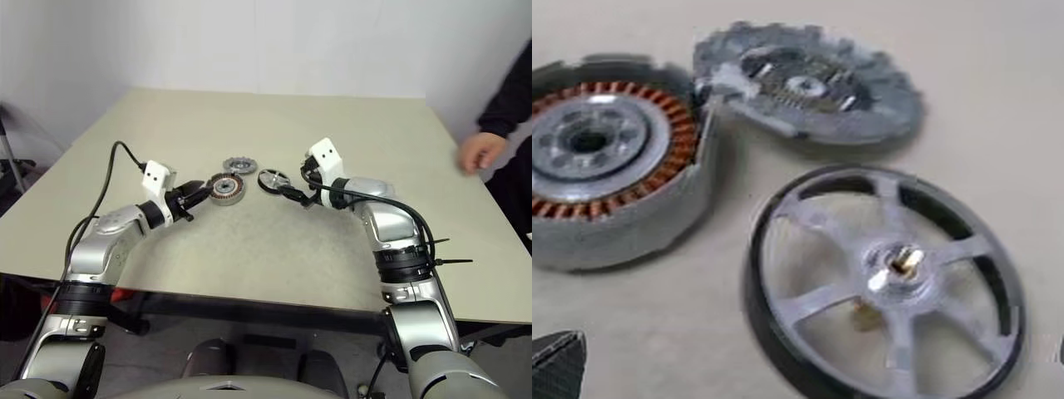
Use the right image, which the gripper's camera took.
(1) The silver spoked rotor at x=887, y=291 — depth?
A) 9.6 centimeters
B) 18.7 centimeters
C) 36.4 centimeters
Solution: B)
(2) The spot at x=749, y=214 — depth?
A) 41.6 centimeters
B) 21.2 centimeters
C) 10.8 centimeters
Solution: B)
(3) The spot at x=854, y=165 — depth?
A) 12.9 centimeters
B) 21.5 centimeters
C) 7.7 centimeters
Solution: B)
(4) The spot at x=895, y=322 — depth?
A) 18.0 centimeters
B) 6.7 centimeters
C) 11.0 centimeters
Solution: A)
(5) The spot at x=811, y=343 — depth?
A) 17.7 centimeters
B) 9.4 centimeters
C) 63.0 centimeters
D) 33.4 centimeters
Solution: A)
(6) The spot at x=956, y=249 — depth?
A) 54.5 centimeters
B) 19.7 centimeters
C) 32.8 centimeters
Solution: B)
